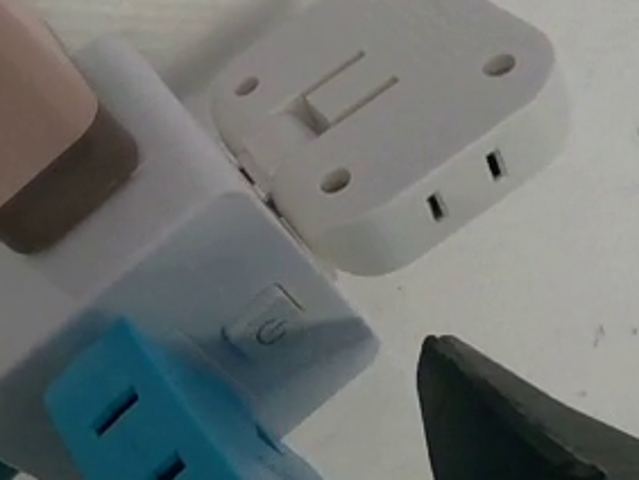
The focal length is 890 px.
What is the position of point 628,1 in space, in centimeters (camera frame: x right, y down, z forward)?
(9.1, -7.1, 27.0)

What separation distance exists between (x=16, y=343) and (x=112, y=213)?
2.4 centimetres

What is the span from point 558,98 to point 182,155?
0.066m

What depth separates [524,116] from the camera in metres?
0.152

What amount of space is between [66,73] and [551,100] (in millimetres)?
81

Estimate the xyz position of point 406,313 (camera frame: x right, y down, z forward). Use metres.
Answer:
(0.024, 0.021, 0.259)

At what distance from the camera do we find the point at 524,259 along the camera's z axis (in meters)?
0.275

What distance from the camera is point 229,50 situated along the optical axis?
0.215 metres

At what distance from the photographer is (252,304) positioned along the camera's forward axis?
0.464 ft

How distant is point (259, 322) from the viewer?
14.3 centimetres

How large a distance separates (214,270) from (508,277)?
0.513ft

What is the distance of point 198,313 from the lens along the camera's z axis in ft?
0.450

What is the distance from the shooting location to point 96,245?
13.2 centimetres

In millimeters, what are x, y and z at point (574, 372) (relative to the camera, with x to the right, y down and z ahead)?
(81, 42, 296)

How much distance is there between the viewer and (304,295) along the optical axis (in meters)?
0.145

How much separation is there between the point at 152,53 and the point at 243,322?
0.090 m

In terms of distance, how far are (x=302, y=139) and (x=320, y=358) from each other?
0.042 metres

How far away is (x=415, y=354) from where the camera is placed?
26.4 cm
